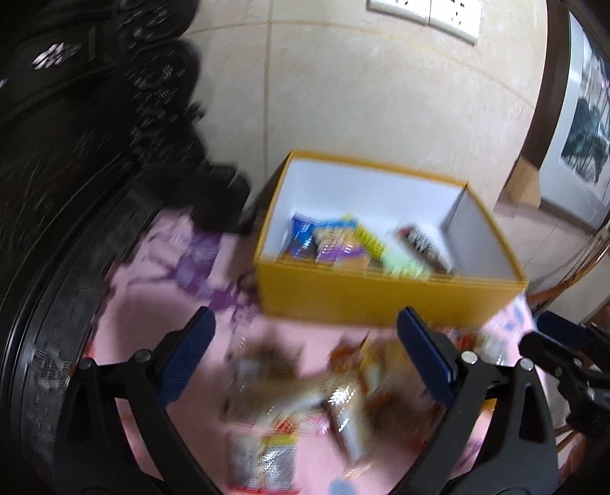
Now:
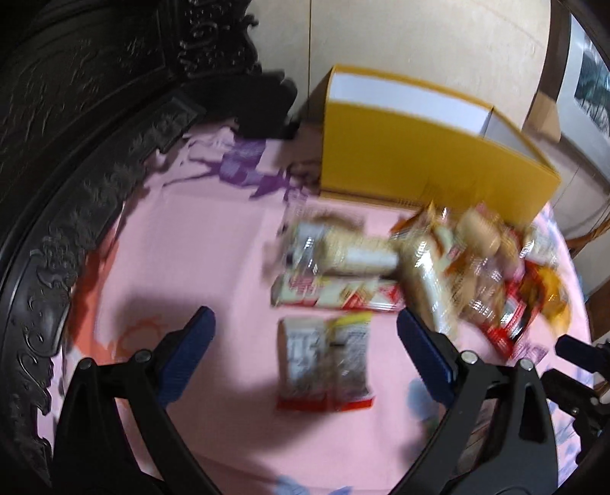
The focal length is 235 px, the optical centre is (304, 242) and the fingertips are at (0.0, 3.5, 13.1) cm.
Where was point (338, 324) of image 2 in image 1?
[271, 443]
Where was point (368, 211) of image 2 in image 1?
[309, 335]
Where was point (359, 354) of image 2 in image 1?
[286, 465]
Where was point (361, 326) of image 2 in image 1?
[289, 446]
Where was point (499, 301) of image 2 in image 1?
[424, 422]
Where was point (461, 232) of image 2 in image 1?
[390, 372]
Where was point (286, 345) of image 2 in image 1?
[230, 454]
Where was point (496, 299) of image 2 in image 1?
[421, 421]
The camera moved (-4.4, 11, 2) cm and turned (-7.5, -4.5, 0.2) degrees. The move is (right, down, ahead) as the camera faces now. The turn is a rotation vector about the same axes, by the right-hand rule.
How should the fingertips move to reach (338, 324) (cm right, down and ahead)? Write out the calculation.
Same point in image 1: (271, 443)
Lens distortion: too large to triangulate
Estimated depth: about 16.6 cm
Right of the camera: about 2.6 cm
Down from the camera: about 6.1 cm
From the fingertips = (right, down, depth) - fingertips = (2.6, 6.1, 16.6) - (0.0, 3.5, 13.1) = (2.6, 2.6, 3.5) cm
Between the fingers? no
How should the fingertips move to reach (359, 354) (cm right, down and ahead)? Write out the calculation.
Same point in image 1: (286, 465)
Lens distortion: too large to triangulate
Estimated depth: about 15.3 cm
Right of the camera: about 4.0 cm
Down from the camera: about 8.1 cm
From the fingertips = (right, down, depth) - fingertips = (4.0, 8.1, 15.3) - (0.0, 3.5, 13.1) = (4.0, 4.6, 2.2) cm
Between the fingers? no
